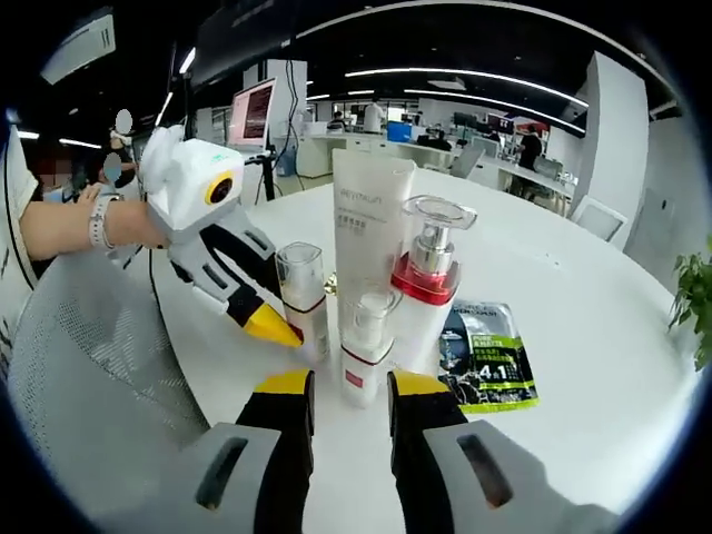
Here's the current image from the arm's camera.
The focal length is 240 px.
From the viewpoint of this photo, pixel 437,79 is 153.2 inches away.
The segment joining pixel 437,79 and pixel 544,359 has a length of 238.4 inches.
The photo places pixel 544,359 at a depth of 7.8 inches.
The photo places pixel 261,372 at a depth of 8.1 inches.
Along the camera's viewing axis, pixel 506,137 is 134.5 inches out.
